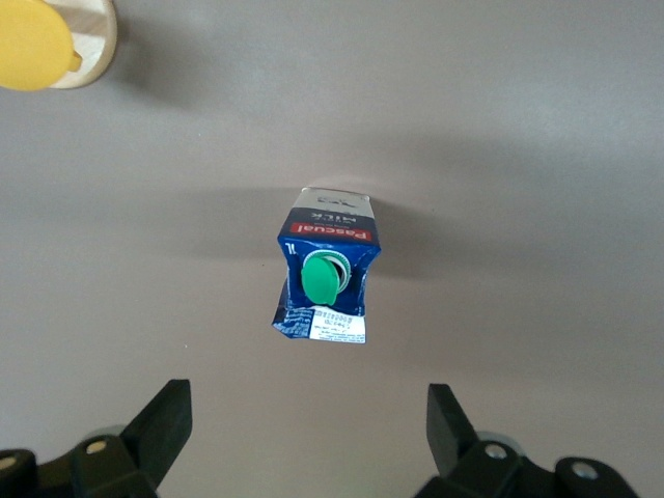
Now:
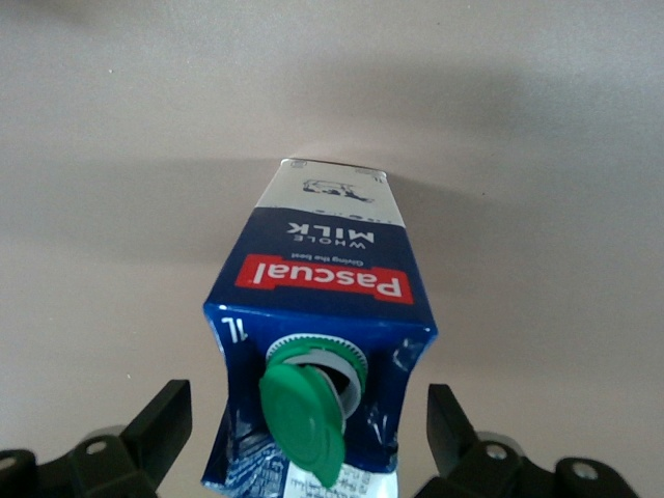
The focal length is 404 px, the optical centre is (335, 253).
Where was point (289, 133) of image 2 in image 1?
[308, 172]
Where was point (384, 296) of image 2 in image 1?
[358, 238]
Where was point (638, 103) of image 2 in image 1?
[524, 153]
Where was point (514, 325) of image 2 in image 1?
[462, 304]
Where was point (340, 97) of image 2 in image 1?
[340, 149]
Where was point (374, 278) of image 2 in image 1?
[353, 232]
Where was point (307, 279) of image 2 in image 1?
[322, 231]
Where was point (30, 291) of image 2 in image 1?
[126, 278]
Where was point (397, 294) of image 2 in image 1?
[364, 237]
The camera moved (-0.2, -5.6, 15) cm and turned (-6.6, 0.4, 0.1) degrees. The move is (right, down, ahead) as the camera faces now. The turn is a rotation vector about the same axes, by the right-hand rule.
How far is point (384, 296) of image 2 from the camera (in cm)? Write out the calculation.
Match in image 1: (358, 238)
Lens distortion: small
Without the rotation = (358, 238) rotated by (6.6, -0.4, -0.1) degrees = (355, 191)
Disparity in y = 191 − 296 = -105 px
Pixels from centre = 191 − 253 = -62 px
Depth = (focal length × move down − pixels from centre × move ahead) ÷ disparity = (404 × (-5.6) − (-62) × 15) ÷ (-105) = (-2262.4 − (-930)) ÷ (-105) = -1332.4 ÷ (-105) = 12.7 cm
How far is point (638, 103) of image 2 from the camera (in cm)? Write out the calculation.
Match in image 1: (524, 153)
Lens distortion: small
Without the rotation = (524, 153) rotated by (6.6, -0.4, -0.1) degrees = (527, 102)
Disparity in x = 527 − 638 = -111 px
Pixels from centre = 527 − 335 = 192 px
Depth = (focal length × move right − pixels from centre × move ahead) ÷ disparity = (404 × (-0.2) − 192 × 15) ÷ (-111) = (-80.8 − 2880) ÷ (-111) = -2960.8 ÷ (-111) = 26.7 cm
